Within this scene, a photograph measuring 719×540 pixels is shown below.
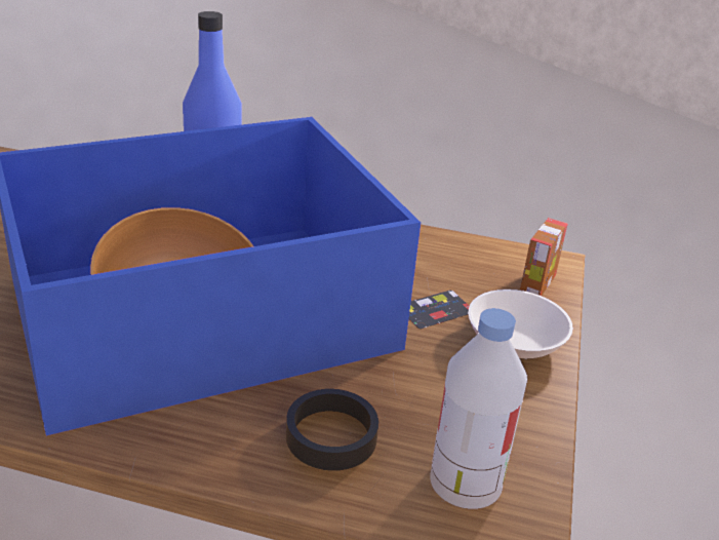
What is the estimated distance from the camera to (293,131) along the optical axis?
1098 mm

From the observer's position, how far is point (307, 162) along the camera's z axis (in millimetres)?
1129

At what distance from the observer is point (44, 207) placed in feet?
3.289

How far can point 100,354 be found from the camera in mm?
795

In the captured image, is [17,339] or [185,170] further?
[185,170]

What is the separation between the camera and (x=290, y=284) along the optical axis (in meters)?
0.852

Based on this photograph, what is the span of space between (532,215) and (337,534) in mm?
2160

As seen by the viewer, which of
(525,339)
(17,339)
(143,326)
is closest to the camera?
(143,326)

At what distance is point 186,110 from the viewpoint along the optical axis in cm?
106.1

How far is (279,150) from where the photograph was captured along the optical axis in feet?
3.619

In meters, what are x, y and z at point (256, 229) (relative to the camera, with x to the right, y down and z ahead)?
(-0.142, -0.056, 1.153)

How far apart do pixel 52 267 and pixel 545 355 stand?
0.617 m

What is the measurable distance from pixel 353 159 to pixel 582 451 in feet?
3.675

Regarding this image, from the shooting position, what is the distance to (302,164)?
113.0 cm

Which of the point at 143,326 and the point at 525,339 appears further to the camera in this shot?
the point at 525,339

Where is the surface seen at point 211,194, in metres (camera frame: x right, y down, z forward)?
(-0.194, -0.099, 1.093)

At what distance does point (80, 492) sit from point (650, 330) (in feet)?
4.913

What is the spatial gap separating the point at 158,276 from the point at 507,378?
33.1 centimetres

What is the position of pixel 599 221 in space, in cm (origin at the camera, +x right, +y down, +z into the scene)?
(79.1, -16.1, 277.6)

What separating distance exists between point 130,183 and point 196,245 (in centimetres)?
11.7

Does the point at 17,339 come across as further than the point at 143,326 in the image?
Yes

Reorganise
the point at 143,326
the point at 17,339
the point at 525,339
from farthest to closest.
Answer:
1. the point at 525,339
2. the point at 17,339
3. the point at 143,326

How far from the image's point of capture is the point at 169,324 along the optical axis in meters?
0.812
